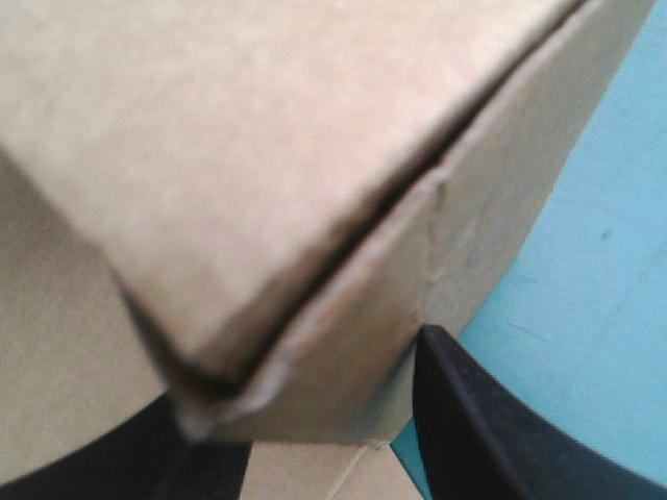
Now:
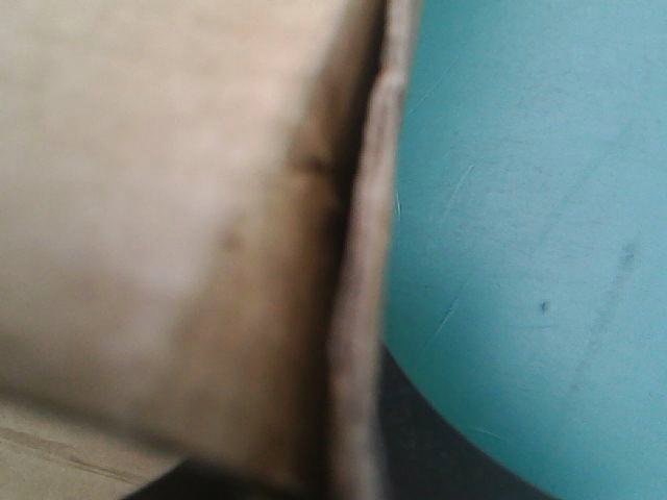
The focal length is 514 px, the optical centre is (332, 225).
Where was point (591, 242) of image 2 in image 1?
[653, 187]
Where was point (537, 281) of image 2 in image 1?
[596, 214]
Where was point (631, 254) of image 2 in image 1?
out of view
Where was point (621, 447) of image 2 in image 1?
[643, 363]
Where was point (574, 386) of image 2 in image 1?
[612, 308]
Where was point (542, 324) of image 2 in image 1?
[593, 251]
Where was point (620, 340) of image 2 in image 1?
[661, 275]
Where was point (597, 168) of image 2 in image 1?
out of view
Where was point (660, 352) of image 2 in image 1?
out of view
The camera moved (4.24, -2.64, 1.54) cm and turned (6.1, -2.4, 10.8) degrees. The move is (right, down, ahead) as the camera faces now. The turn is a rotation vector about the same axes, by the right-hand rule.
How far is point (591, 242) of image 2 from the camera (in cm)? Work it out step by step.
In image 1: (653, 187)
Lens distortion: small
With the camera's turn undone = (653, 187) rotated by (-6.1, 2.4, -10.8) degrees = (673, 179)
Disparity in x = 673 − 591 = 82 px
Pixels from centre = 673 − 332 = 341 px
Depth = (focal length × move right − pixels from centre × move ahead) / disparity = (514 × 4.24 − 341 × 1.54) / 82 = (2179.36 − 525.14) / 82 = 1654.22 / 82 = 20.2 cm
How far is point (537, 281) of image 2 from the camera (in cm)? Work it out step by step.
In image 1: (596, 214)
Lens distortion: small
With the camera's turn undone = (596, 214) rotated by (-6.1, 2.4, -10.8) degrees = (621, 216)
Disparity in x = 621 − 537 = 84 px
Pixels from centre = 621 − 332 = 289 px
Depth = (focal length × move right − pixels from centre × move ahead) / disparity = (514 × 4.24 − 289 × 1.54) / 84 = (2179.36 − 445.06) / 84 = 1734.3 / 84 = 20.6 cm
